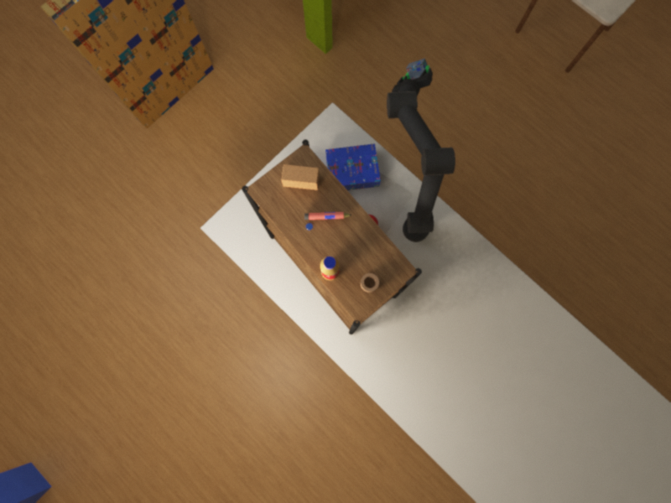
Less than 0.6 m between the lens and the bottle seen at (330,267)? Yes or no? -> No.
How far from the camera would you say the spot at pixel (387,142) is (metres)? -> It's about 2.84 m away.
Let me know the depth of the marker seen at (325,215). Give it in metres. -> 1.35 m, roughly.
